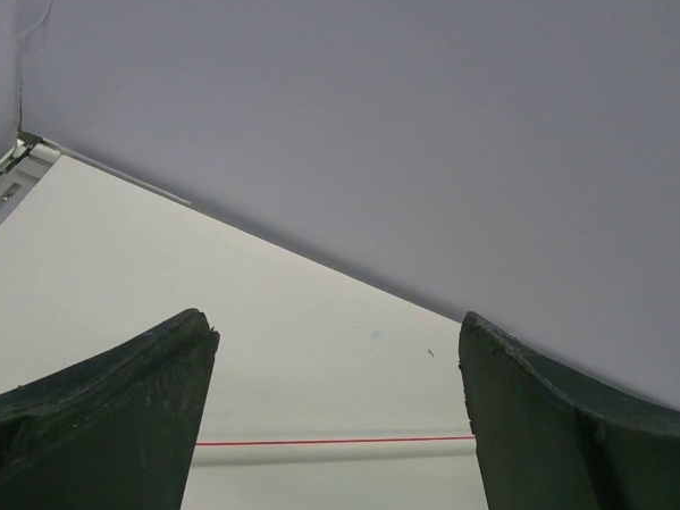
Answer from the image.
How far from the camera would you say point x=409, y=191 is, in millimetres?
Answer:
576 millimetres
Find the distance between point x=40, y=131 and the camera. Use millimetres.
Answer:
593 millimetres
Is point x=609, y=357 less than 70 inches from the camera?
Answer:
Yes
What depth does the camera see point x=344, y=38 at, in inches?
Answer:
18.1 inches
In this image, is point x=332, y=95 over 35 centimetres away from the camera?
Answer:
Yes
